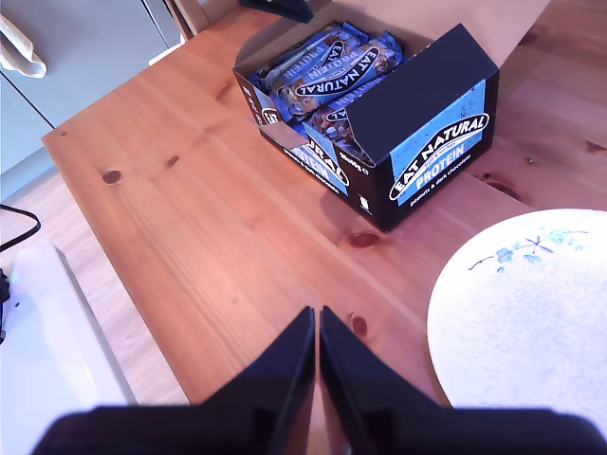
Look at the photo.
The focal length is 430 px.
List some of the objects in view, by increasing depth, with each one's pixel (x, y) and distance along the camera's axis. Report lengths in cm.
1. white plate: [518, 314]; 31.2 cm
2. black cardboard box: [434, 114]; 33.3 cm
3. white cloth: [17, 53]; 166.9 cm

